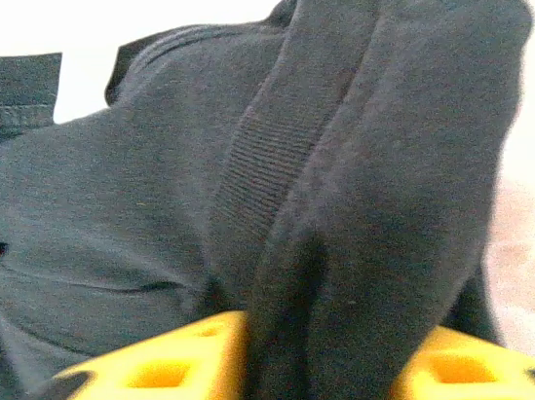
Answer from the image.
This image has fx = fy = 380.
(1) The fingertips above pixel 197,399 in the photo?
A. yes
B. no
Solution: A. yes
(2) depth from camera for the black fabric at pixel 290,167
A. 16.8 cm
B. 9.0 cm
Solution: B. 9.0 cm
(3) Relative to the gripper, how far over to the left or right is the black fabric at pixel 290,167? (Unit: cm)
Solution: 0.5 cm left
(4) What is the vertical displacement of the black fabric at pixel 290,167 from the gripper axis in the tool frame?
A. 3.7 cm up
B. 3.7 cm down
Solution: A. 3.7 cm up
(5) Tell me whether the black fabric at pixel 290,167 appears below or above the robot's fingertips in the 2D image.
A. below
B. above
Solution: B. above
